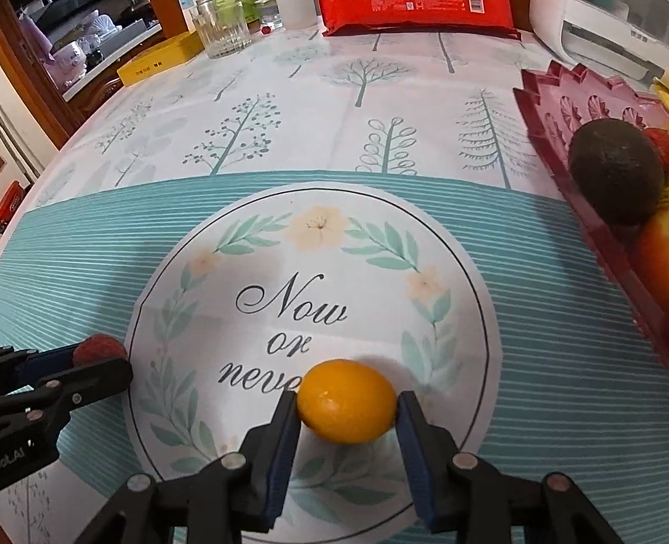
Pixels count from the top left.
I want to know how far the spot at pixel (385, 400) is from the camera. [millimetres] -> ~105 millimetres
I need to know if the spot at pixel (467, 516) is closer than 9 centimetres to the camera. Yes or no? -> Yes
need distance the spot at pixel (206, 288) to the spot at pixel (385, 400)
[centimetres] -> ~11.9 centimetres
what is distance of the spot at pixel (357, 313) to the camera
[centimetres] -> ~15.0 centimetres
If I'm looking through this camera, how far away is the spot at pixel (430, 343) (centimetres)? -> ~13.7 centimetres
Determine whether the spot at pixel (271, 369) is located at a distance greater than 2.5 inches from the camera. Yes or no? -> Yes
